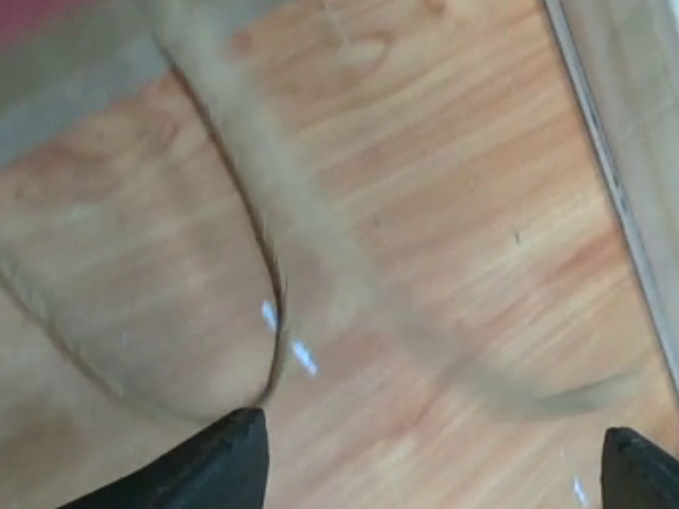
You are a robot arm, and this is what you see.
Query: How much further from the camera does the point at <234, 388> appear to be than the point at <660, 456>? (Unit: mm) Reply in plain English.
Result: Roughly 104 mm.
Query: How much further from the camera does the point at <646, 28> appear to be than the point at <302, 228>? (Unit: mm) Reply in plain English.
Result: Roughly 53 mm.
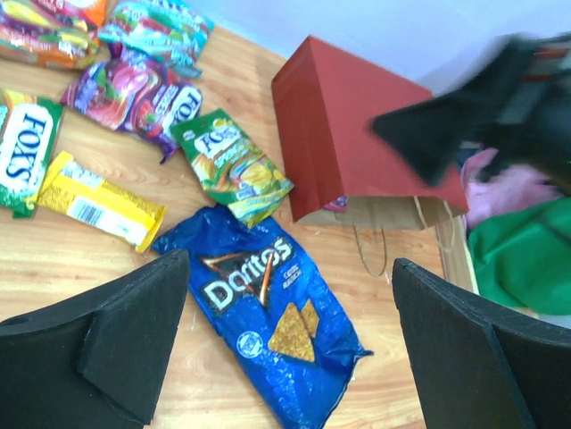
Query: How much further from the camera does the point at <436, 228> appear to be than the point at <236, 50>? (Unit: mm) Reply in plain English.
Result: Roughly 143 mm.
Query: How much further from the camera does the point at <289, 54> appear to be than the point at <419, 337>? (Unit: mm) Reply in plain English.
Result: Roughly 555 mm.
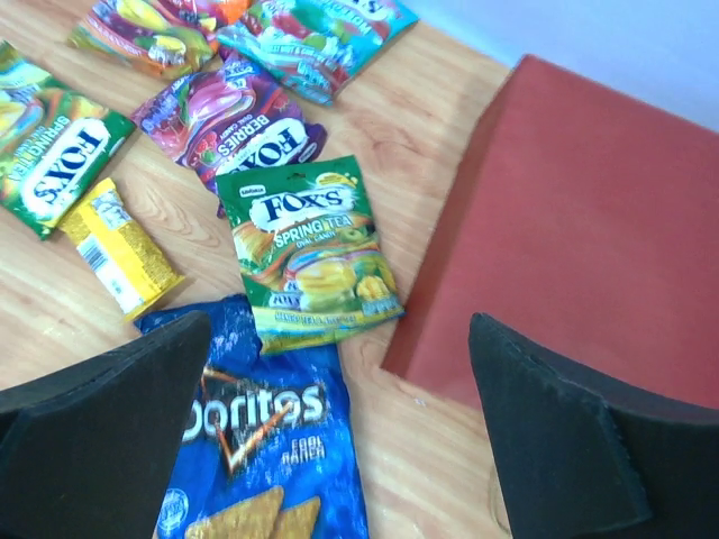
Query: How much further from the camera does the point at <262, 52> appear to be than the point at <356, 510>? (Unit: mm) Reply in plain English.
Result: Roughly 77 mm.
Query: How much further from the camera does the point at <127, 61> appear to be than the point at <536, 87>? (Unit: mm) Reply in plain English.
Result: Roughly 81 mm.
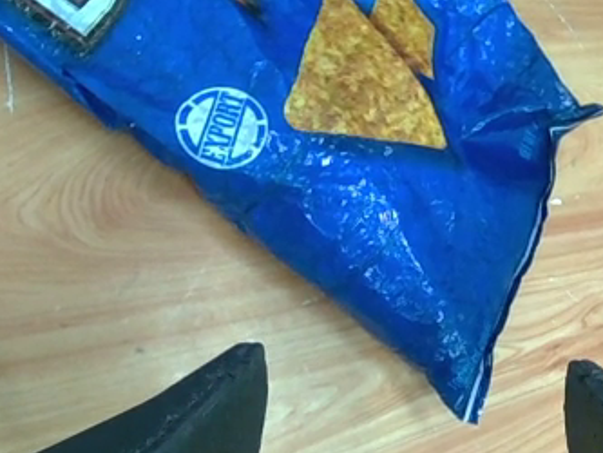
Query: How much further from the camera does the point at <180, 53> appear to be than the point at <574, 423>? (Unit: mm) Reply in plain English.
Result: Roughly 117 mm.
